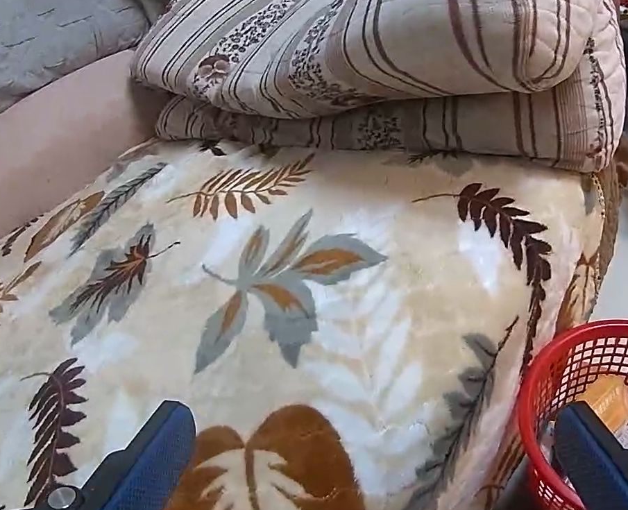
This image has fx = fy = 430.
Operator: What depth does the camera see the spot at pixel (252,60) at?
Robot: 20.6 inches
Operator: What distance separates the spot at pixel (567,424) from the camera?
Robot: 3.4 inches
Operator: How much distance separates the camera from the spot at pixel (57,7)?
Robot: 26.1 inches
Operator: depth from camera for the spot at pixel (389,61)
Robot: 12.6 inches
